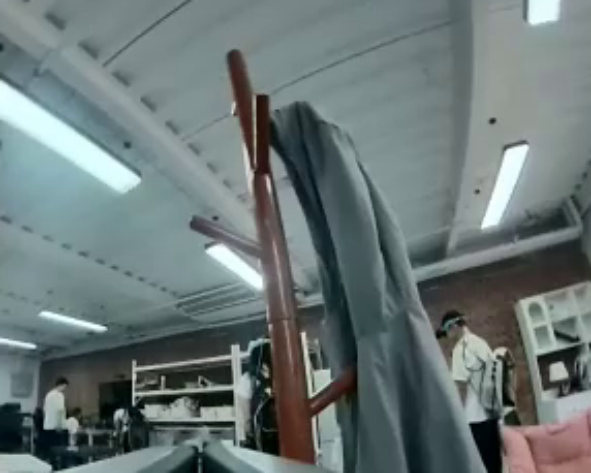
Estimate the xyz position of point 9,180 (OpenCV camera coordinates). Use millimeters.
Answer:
(-2262, -573, 1890)

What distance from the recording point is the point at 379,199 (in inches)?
14.63

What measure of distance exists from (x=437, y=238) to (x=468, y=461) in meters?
4.139

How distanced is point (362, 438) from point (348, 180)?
0.270 meters

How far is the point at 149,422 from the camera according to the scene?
380.0cm

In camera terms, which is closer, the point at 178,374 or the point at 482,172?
the point at 482,172

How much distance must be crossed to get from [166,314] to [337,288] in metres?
4.920

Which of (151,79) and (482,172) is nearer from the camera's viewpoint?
(151,79)

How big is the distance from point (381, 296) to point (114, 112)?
1.883 m

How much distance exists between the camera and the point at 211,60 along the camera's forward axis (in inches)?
67.28

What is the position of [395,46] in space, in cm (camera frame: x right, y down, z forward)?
(64.4, -115.0, 186.0)

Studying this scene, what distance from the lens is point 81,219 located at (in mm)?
2582

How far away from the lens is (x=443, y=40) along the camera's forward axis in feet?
6.091

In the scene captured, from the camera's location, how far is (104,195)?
238.8 cm

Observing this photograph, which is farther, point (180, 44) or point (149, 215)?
point (149, 215)

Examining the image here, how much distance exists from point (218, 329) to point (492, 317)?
3.792 m

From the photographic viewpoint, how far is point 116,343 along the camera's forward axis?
14.959ft

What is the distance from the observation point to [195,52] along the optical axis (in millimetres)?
1634

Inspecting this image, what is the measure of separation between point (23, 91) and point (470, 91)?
2.609m

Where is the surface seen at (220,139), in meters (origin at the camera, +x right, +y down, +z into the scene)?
(-0.519, -0.716, 2.225)

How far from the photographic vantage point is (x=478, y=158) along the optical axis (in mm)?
2827

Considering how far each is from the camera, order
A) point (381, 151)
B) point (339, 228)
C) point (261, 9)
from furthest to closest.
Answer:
1. point (381, 151)
2. point (261, 9)
3. point (339, 228)

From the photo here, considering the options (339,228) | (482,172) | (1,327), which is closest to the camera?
(339,228)
